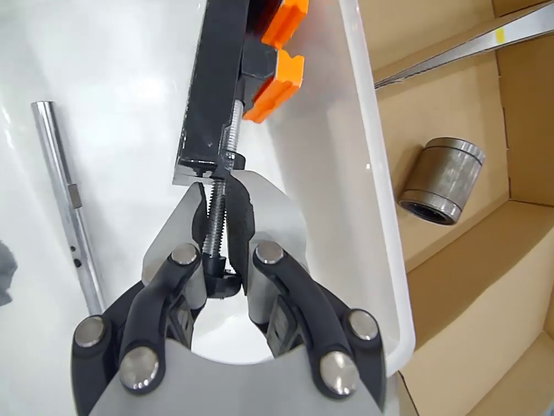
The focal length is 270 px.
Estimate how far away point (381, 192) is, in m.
0.137
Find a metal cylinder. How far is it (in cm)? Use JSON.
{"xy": [439, 184], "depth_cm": 23.2}
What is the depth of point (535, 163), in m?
0.304
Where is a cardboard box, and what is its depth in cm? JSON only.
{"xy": [505, 289], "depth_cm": 25.4}
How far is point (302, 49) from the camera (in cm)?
14.6
